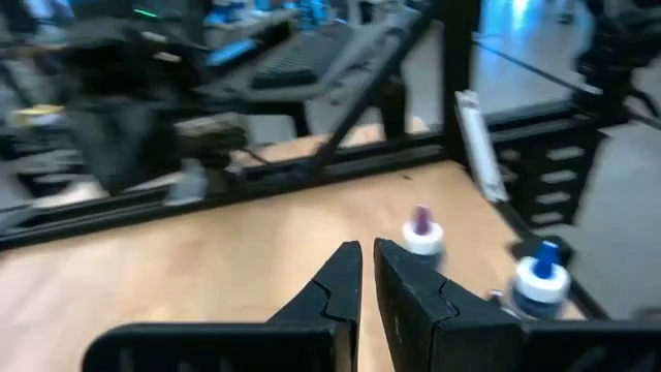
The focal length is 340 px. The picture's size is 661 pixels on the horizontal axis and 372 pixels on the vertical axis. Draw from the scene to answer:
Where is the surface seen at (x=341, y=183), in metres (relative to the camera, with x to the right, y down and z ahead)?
(0.012, -0.010, 0.515)

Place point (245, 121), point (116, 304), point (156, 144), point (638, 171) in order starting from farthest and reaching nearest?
1. point (638, 171)
2. point (116, 304)
3. point (245, 121)
4. point (156, 144)

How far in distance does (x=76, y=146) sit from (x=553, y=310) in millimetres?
349

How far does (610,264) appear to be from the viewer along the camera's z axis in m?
1.26

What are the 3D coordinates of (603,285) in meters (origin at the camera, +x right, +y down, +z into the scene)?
(0.978, 0.347, 1.196)

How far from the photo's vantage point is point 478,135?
439 mm

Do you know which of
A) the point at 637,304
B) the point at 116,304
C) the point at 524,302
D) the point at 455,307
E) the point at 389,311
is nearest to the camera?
the point at 455,307

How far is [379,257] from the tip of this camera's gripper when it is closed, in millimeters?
14

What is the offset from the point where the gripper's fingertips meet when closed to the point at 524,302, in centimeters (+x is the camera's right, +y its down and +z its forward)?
(11.8, 5.7, 11.4)

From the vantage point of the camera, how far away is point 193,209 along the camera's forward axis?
0.52 m

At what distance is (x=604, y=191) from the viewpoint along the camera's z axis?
157.8 cm

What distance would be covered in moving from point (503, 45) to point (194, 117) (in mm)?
3968

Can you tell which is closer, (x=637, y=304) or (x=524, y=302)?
(x=524, y=302)

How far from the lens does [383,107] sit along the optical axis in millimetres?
555

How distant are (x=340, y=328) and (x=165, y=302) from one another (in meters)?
0.41

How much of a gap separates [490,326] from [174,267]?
45.1cm

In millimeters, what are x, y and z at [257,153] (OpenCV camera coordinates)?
(-143, -69, 635)

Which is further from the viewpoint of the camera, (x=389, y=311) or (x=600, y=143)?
(x=600, y=143)

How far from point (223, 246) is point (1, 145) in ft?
0.81

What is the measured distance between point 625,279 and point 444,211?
4.066 feet

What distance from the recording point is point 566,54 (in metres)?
2.97

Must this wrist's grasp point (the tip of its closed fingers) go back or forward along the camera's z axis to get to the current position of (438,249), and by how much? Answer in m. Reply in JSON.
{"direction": "forward", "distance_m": 0.154}

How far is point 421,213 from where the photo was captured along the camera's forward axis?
0.837 feet

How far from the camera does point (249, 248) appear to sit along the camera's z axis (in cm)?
43.0

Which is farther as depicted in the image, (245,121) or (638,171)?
(638,171)

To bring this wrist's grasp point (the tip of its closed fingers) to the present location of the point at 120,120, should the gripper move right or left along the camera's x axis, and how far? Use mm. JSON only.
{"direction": "left", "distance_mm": 165}

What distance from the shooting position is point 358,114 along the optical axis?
0.48 meters
